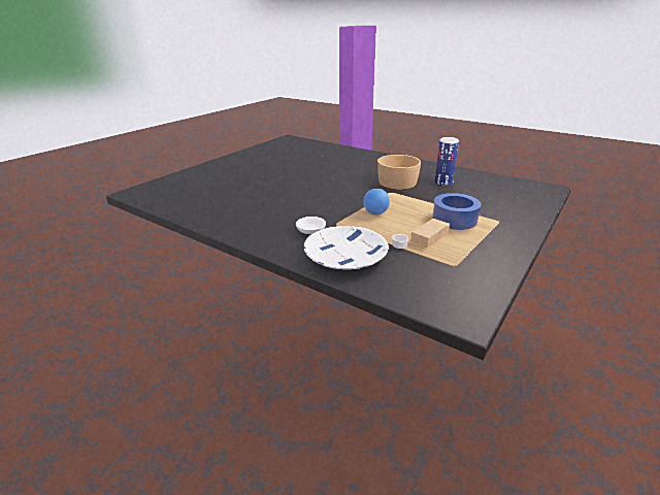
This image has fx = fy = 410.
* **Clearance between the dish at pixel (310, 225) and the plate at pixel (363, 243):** 16 millimeters
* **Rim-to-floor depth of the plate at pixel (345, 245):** 19 millimeters
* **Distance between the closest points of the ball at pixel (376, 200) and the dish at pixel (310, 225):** 116 millimeters
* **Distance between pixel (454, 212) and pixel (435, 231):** 82 millimeters
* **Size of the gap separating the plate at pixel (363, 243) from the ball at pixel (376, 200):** 93 millimeters
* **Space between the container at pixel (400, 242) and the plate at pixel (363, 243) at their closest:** 19 millimeters
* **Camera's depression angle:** 30 degrees
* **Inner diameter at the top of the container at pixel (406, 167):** 119 millimeters
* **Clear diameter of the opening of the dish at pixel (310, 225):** 65 millimeters
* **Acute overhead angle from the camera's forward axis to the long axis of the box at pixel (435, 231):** 43 degrees
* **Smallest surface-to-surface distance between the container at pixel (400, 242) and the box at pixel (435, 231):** 12 millimeters
